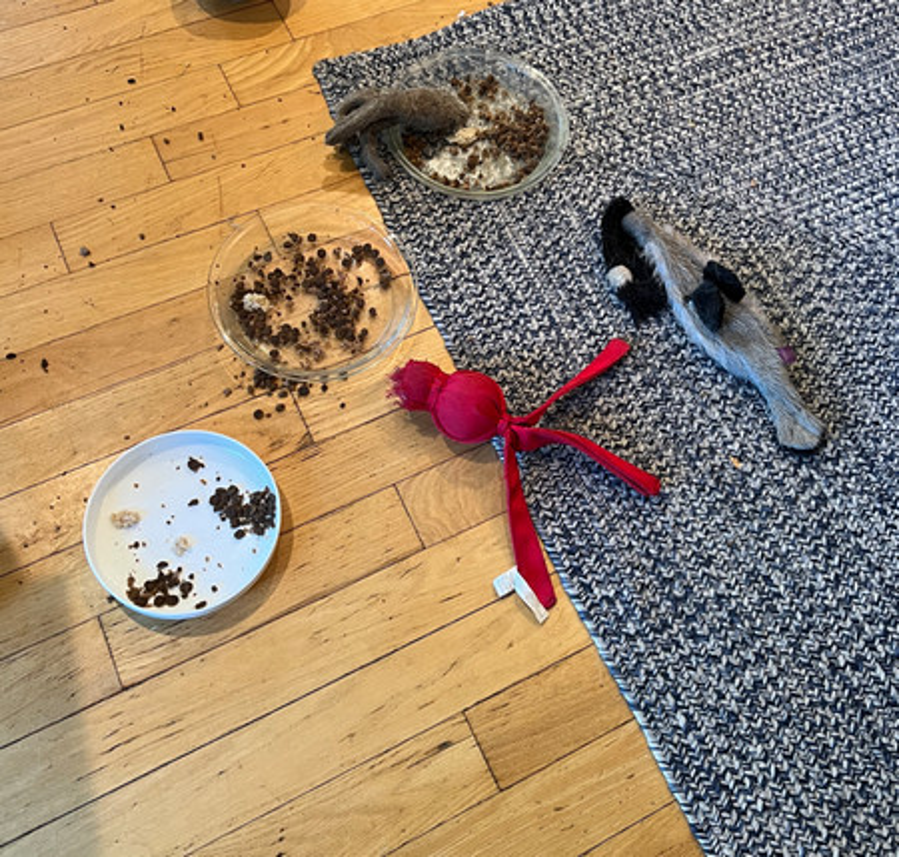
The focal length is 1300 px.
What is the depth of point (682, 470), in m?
1.230
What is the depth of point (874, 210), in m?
1.373
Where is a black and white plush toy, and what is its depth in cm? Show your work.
Pixel: (706, 312)
Endpoints: (606, 210), (824, 434)
Size in pixels = √((824 - 606)² + (434 - 210)²) = 313 px
Physical size ≈ 30.2 cm
Depth = focal length × physical size / size in pixels = 1300 × 30.2 / 313 = 125.4 cm
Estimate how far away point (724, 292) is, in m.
1.258
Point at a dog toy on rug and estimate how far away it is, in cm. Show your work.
Pixel: (518, 434)
Endpoints: (410, 360), (654, 494)
Size in pixels = √((654 - 410)² + (494 - 360)²) = 278 px
Physical size ≈ 25.3 cm
Depth = focal length × physical size / size in pixels = 1300 × 25.3 / 278 = 118.3 cm
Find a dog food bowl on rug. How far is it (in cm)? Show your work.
Pixel: (310, 292)
Endpoints: (208, 282), (414, 302)
Size in pixels = √((414 - 208)² + (302 - 282)²) = 207 px
Physical size ≈ 20.3 cm
Depth = focal length × physical size / size in pixels = 1300 × 20.3 / 207 = 127.5 cm
